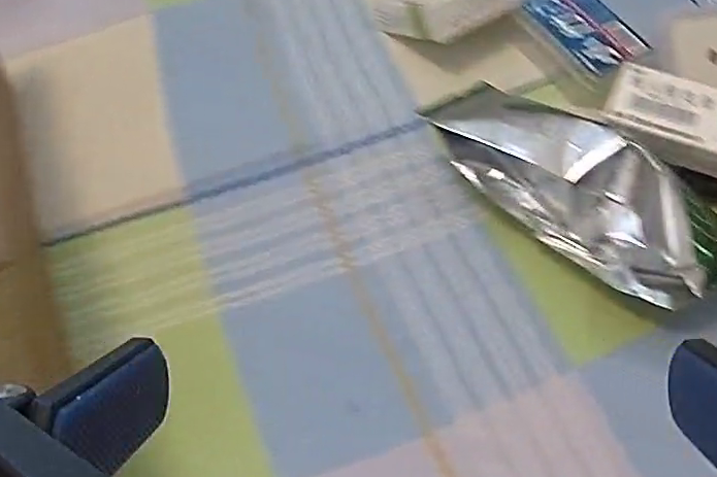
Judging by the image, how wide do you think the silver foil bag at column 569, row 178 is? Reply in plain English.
The silver foil bag at column 569, row 178 has a width of 6.7cm.
